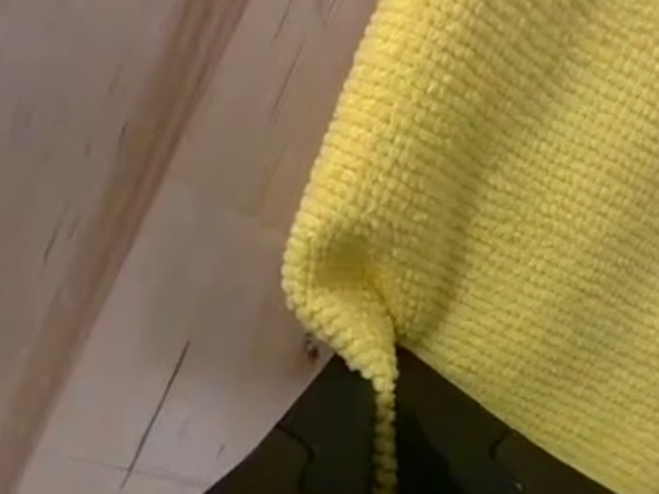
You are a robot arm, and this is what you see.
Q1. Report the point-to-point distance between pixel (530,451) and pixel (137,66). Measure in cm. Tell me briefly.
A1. Just about 6.7 cm.

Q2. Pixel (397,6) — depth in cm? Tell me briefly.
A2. It's roughly 8.5 cm from the lens.

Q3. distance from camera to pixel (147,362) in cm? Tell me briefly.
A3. Estimated at 9.6 cm.

